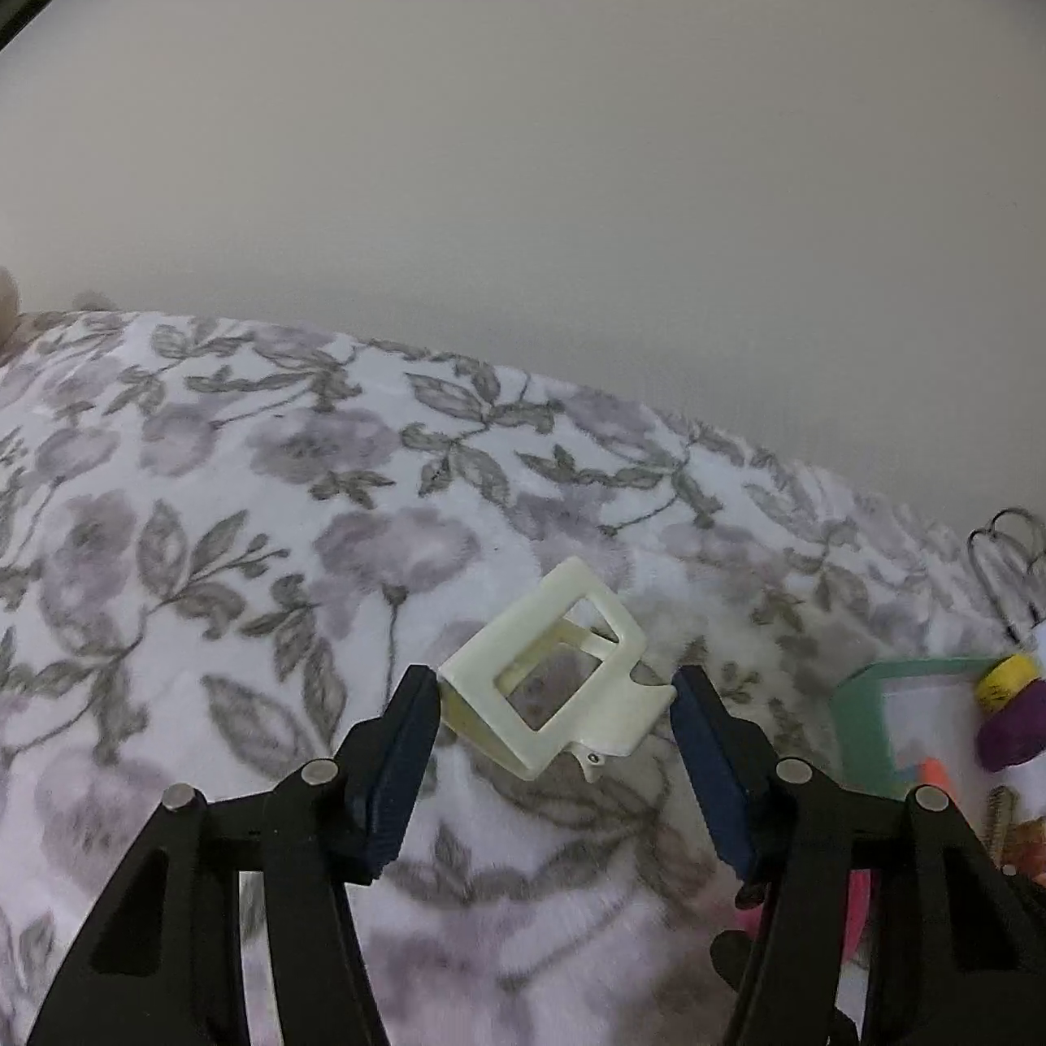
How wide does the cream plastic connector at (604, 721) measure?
It measures about 5.3 centimeters.

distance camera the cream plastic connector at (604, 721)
The depth is 11.3 centimeters.

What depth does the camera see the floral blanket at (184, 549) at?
Approximately 16.7 centimeters.

